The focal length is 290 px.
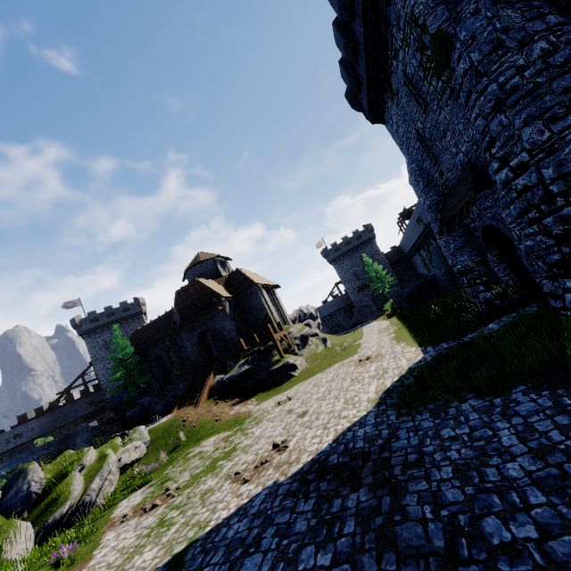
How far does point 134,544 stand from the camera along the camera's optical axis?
25.8 ft

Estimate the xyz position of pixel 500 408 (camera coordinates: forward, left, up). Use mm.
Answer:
(6508, -4891, -2796)

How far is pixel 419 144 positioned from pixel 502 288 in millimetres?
8403

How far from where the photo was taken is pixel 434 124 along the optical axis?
12586 millimetres

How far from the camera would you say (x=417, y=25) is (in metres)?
10.1

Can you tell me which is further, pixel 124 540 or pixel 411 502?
pixel 124 540

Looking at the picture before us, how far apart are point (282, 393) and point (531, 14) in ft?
66.5

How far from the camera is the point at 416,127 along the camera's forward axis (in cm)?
1452

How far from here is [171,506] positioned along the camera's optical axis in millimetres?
9281

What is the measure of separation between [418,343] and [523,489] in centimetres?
1122

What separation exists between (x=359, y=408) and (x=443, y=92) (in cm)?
1197

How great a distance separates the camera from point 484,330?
12531mm

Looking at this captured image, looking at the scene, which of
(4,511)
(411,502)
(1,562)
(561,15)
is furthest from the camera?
(4,511)

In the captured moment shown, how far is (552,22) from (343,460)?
12.8 metres

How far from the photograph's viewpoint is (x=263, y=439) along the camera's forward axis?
1146 centimetres

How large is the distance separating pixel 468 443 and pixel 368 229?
184 ft

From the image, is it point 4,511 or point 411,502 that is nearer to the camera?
point 411,502

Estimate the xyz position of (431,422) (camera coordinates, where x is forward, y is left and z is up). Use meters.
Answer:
(7.27, -3.72, -3.49)

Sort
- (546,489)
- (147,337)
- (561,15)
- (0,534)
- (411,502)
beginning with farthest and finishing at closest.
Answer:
(147,337) > (0,534) > (561,15) > (411,502) > (546,489)

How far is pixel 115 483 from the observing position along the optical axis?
15266 mm

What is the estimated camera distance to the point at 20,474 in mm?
14383

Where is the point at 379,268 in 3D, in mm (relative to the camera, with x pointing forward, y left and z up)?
(49938, -16464, 2887)

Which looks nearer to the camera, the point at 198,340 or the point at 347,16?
the point at 347,16
